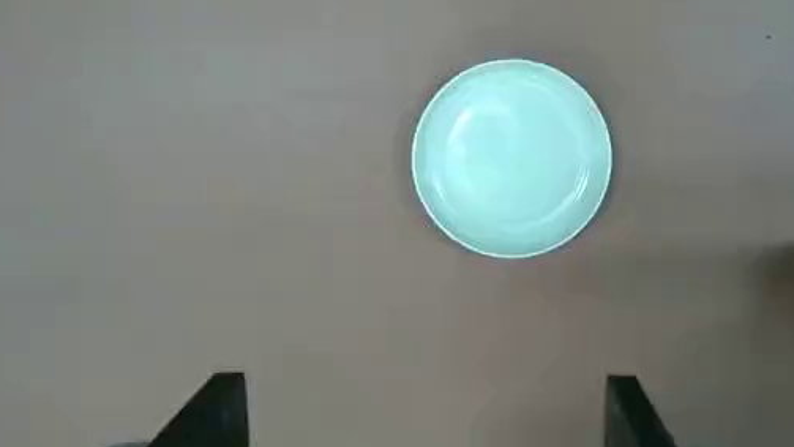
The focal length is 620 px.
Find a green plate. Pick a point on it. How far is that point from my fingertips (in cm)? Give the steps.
Where the fingertips would meet: pixel (429, 384), depth ≈ 15.6 cm
Green plate: pixel (513, 157), depth ≈ 63.2 cm
Ahead = object depth − fingertip depth = 63.2 − 15.6 = 47.6 cm
Right of the fingertips ≈ 6.1 cm
Down from the fingertips ≈ -8.0 cm
Distance = √(ahead² + right² + down²) = √(47.6² + 6.1² + (-8.0)²) = 48.7 cm
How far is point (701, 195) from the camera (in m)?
0.64
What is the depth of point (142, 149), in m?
0.65
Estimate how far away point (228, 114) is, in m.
0.65
